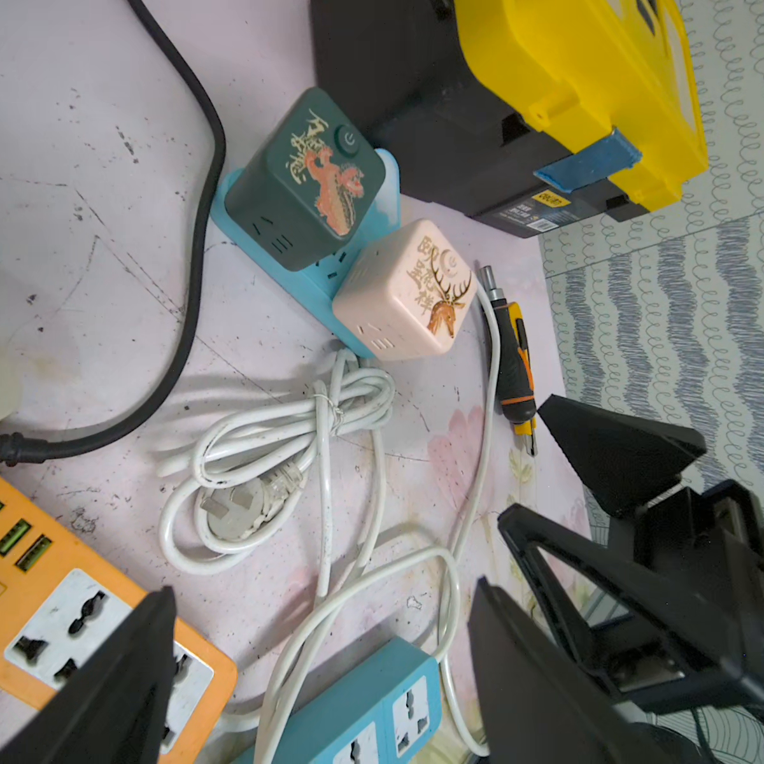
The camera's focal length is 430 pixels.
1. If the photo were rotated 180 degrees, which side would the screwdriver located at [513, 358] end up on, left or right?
left
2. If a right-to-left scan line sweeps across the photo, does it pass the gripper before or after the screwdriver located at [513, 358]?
after
